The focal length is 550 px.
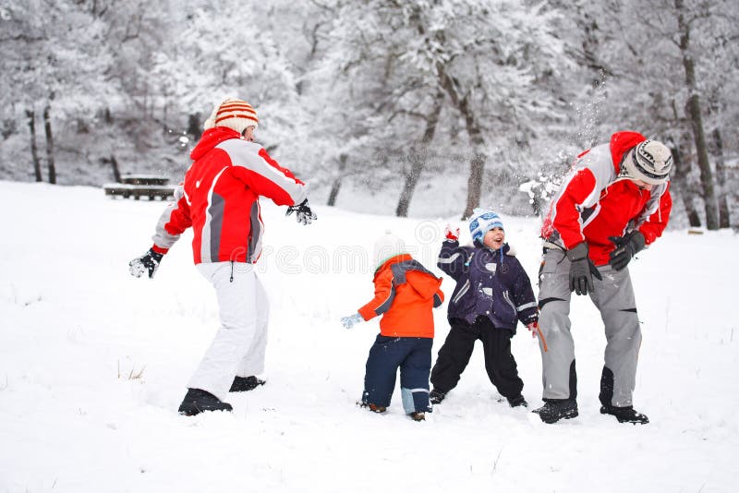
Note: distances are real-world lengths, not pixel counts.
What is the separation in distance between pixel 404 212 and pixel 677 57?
9.83 m

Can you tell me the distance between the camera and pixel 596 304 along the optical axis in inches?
168

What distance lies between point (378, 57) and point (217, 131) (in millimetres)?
15036

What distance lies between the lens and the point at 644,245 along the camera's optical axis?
4.11 metres

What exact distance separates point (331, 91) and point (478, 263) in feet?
55.3

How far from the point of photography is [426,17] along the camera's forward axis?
55.4 feet

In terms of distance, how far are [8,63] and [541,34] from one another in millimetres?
20806

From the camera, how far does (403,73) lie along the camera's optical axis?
1914cm

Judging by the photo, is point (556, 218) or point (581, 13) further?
point (581, 13)

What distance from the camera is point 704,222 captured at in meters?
22.3

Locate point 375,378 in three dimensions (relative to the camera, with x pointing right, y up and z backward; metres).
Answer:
(0.04, -0.98, -4.08)

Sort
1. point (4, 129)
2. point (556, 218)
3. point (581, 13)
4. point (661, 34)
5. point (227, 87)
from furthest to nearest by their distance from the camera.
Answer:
point (4, 129) > point (227, 87) > point (581, 13) > point (661, 34) > point (556, 218)

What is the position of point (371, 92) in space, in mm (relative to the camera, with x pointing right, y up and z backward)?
(81, 5423, -19500)

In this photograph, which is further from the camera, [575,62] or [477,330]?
[575,62]

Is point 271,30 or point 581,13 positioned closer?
point 581,13

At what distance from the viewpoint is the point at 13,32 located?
75.1 feet

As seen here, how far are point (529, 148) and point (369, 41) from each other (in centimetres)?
610

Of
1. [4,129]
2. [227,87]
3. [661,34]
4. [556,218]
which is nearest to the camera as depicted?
[556,218]

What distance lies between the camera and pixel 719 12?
1614 centimetres

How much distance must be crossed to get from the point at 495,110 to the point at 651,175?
15132 mm

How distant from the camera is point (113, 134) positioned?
30531 millimetres

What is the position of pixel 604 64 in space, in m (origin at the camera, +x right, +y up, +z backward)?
(8.39, 6.51, -19.73)

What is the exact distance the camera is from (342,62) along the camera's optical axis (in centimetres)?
1808
